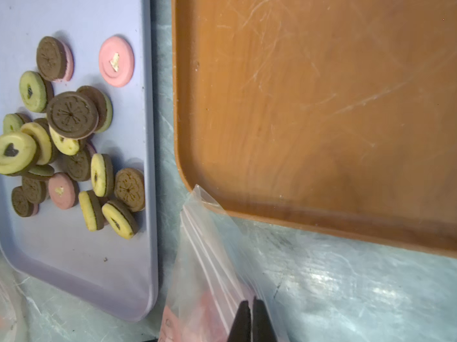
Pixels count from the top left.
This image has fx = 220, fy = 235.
the wooden tray seen at (367, 120) offset left or right of the fingertips: 5.6 cm right
Up or down in image to aim the gripper at the wooden tray seen at (367, 120): Up
forward distance from fingertips along the tool axis to the wooden tray seen at (367, 120): 4.8 cm
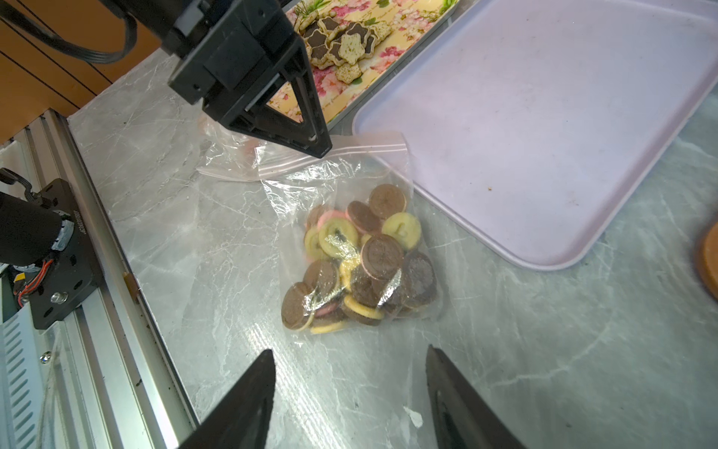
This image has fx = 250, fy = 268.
the lilac plastic tray seen at (544, 101) offset left or right of the fingertips: 18.2 cm right
Up or down in image to aim the gripper at the floral tray seen at (412, 17): Up
forward distance from fingertips along the tool axis to the bag seen at (357, 273): 8.2 cm
